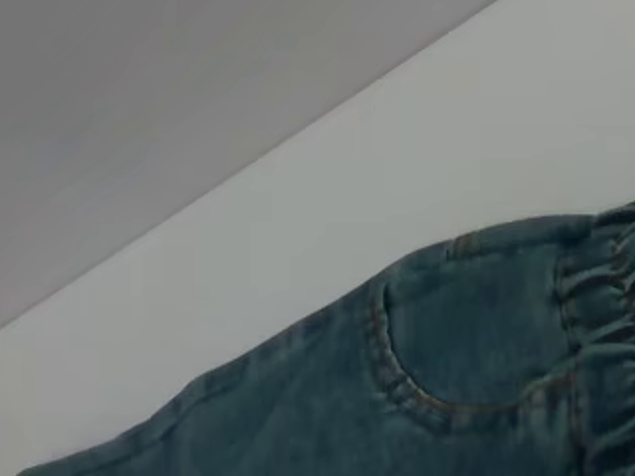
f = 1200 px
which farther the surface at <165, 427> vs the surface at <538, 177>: The surface at <165, 427>
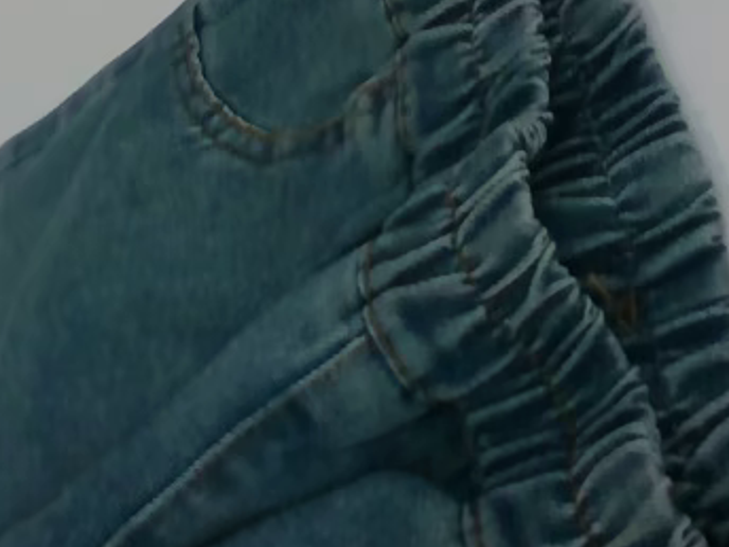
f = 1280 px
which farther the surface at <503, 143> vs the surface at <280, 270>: The surface at <280, 270>
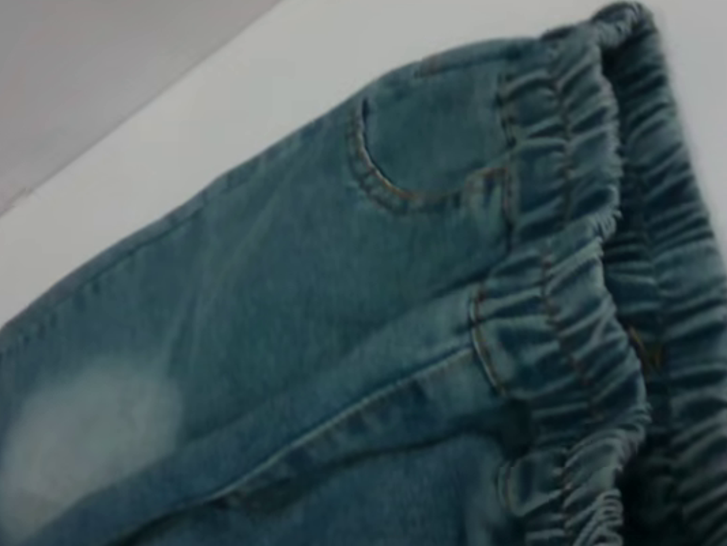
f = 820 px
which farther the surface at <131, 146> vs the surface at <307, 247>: The surface at <131, 146>
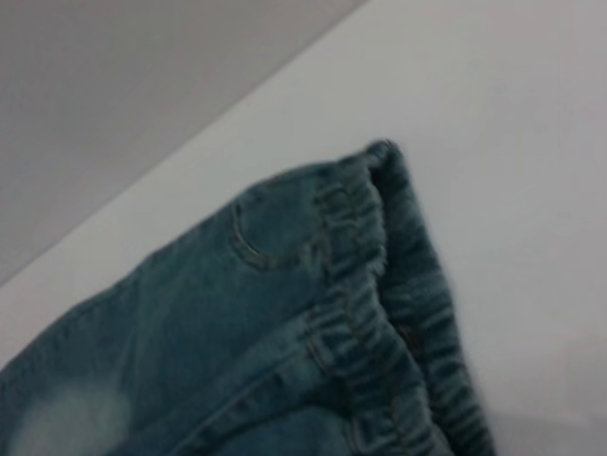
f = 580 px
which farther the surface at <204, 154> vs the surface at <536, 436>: The surface at <204, 154>
